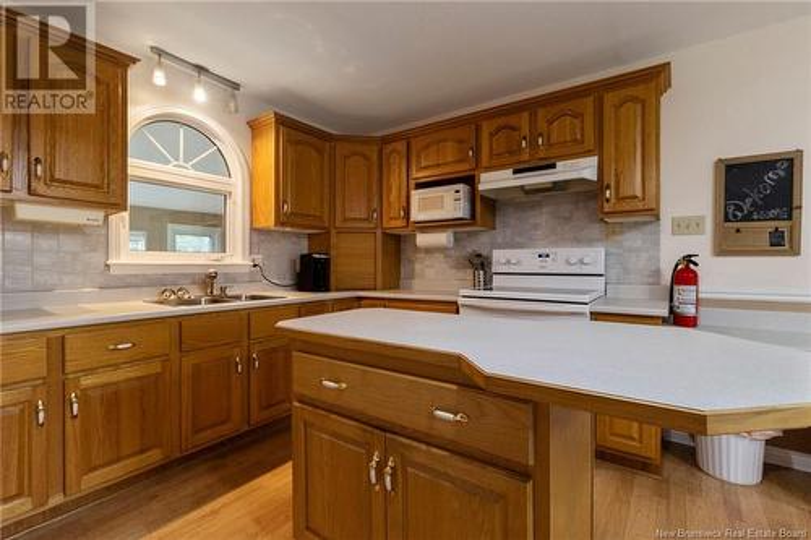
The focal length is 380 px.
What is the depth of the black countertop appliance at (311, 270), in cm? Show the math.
Edge pixels: (313, 252), (313, 292)
True size ≈ 32.4 cm
Size in pixels = 292 − 252 = 40 px
Depth = focal length × true size / size in pixels = 380 × 32.4 / 40 = 307.8 cm
